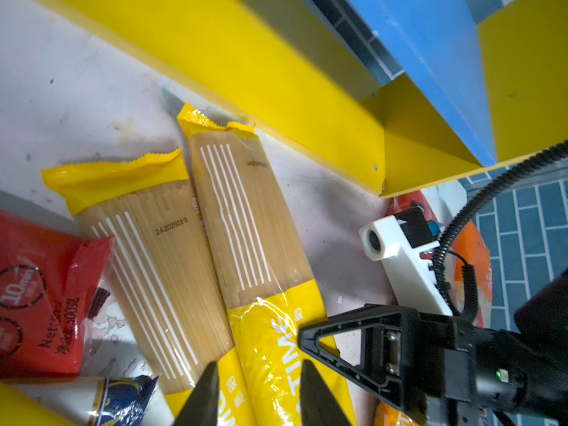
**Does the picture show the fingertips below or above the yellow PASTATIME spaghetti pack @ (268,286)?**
Below

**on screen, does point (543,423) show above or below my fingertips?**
Below

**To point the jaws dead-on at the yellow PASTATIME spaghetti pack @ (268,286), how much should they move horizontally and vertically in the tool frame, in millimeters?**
Right by 10 mm; down by 28 mm

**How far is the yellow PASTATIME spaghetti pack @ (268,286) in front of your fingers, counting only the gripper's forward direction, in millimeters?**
About 84 mm

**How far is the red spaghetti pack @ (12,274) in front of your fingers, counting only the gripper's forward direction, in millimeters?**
About 40 mm

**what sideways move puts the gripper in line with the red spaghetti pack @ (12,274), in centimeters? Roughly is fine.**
Left by 12 cm

